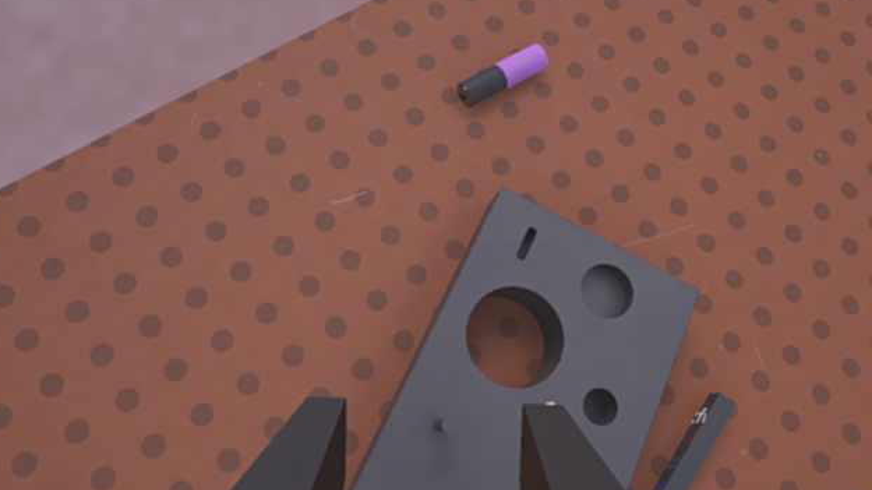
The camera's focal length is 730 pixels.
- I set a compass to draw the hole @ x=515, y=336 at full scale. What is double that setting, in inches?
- 1.8in.
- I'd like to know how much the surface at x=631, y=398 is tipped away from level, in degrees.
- 0 degrees.
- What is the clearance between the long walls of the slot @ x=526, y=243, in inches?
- 0.2in.
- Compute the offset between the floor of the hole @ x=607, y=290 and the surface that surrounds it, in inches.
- 0.4in.
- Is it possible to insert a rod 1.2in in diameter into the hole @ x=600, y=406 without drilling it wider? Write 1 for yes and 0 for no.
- 0
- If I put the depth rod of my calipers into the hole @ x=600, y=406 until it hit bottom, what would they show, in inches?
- 0.6in.
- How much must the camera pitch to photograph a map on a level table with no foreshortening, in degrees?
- 16 degrees.
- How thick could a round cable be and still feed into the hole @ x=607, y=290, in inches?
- 1.0in.
